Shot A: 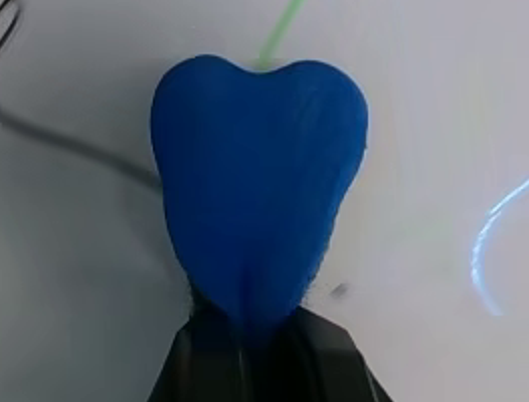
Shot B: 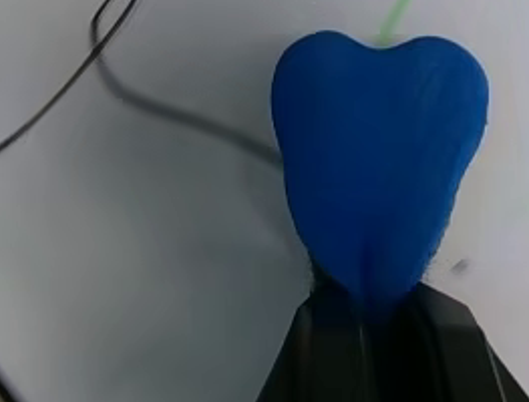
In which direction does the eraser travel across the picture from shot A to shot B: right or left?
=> right
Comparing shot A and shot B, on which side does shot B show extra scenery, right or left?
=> left
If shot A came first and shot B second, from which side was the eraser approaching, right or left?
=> left
